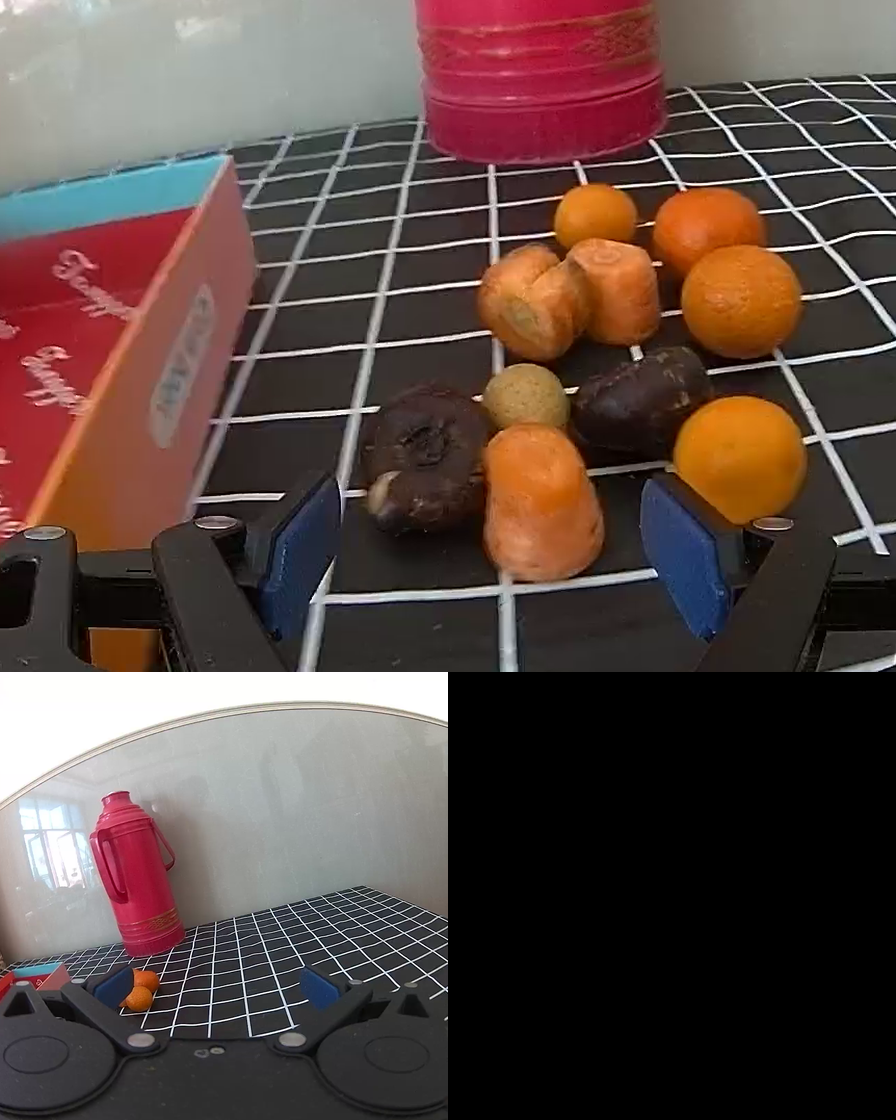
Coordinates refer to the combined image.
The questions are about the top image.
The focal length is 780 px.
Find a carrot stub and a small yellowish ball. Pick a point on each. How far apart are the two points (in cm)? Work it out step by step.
Carrot stub: at (545, 504), depth ≈ 16.7 cm
Small yellowish ball: at (526, 396), depth ≈ 20.2 cm
Gap across the image ≈ 2.0 cm
Depth gap = 20.2 - 16.7 = 3.5 cm
Distance = sqrt(gap across the image^2 + depth gap^2) = sqrt(2.0^2 + 3.5^2) = 4.0 cm
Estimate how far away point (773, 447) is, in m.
0.171
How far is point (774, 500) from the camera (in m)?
0.171
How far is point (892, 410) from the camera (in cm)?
20.5
